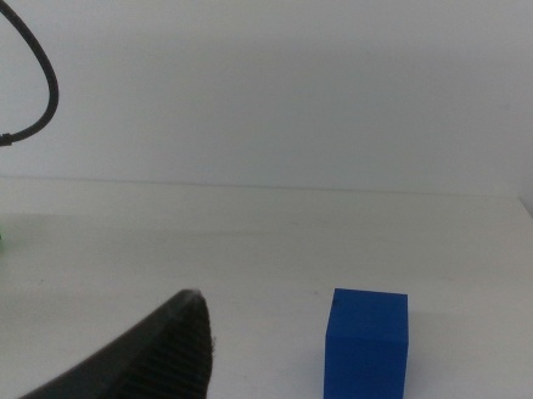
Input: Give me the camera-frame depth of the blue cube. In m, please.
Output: about 0.330 m
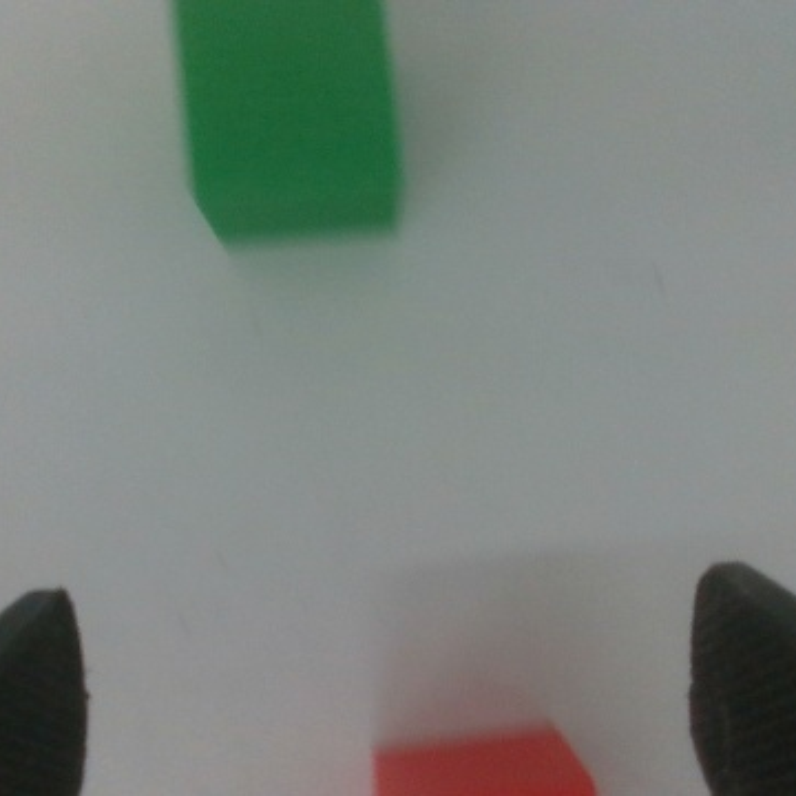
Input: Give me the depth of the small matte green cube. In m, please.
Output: about 0.227 m
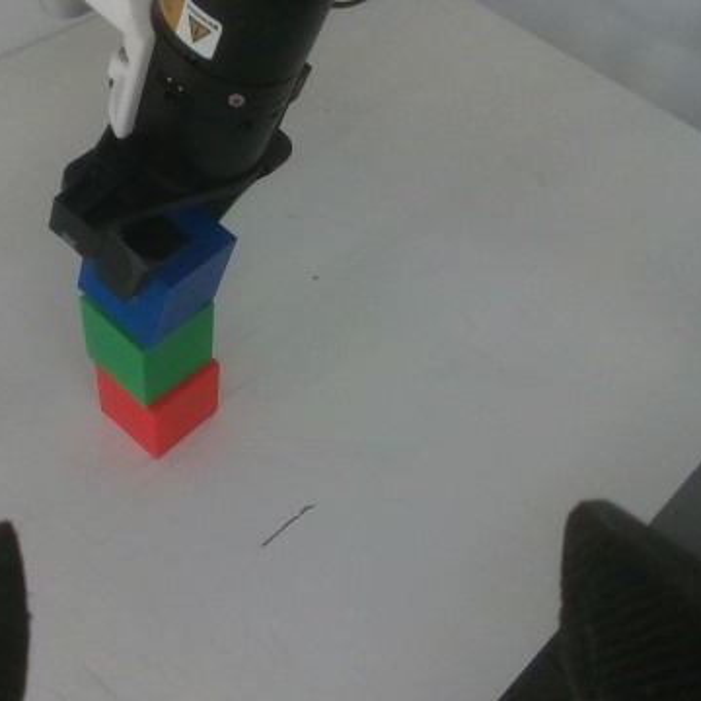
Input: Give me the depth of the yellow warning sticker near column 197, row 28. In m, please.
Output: about 0.279 m
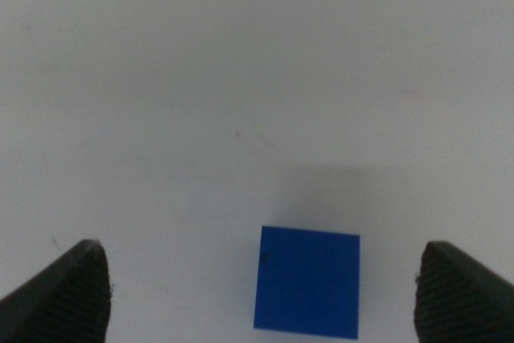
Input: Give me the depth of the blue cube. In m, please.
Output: about 0.245 m
